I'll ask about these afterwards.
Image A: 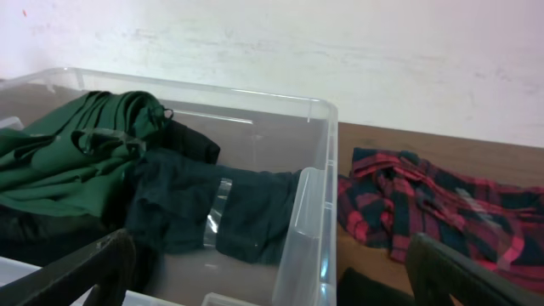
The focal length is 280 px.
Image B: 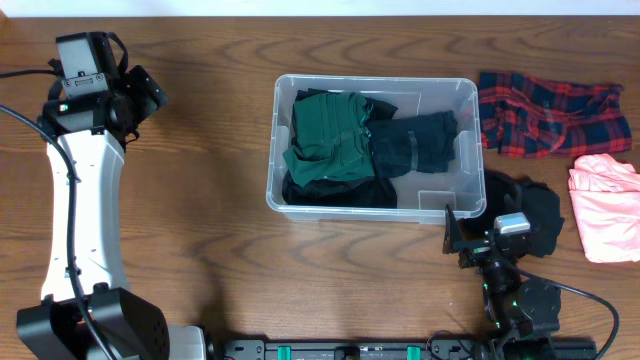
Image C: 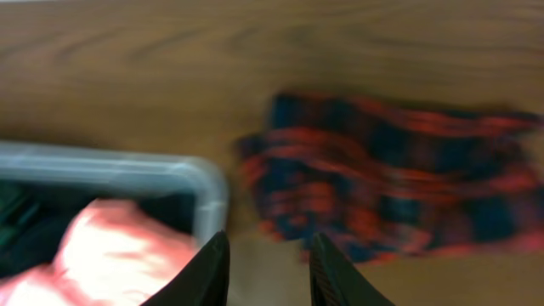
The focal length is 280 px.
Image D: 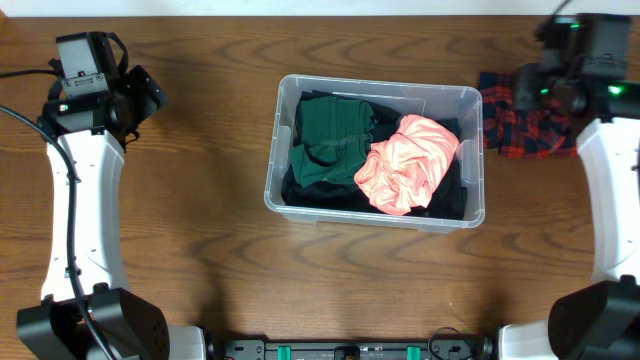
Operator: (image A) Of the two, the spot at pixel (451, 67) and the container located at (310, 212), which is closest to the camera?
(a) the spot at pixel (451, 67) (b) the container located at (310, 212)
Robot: b
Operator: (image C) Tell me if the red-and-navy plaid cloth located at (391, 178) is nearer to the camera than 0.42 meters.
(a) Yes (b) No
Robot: a
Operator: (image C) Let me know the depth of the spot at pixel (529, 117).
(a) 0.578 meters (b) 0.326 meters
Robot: b
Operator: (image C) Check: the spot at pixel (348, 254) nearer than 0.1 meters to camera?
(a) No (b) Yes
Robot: a
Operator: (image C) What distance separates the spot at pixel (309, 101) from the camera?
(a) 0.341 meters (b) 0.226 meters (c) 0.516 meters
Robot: a
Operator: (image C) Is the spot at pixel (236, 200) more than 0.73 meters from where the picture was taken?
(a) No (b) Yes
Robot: a
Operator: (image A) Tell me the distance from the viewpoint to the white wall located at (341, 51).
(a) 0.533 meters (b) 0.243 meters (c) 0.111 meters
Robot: a
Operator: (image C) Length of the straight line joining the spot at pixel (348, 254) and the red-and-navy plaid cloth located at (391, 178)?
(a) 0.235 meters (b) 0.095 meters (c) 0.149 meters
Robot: b
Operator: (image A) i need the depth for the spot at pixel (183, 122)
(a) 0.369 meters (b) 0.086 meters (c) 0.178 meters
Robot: a
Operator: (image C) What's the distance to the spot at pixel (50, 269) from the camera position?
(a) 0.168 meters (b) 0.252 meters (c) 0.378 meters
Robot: b
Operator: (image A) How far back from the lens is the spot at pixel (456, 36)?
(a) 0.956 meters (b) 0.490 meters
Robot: b
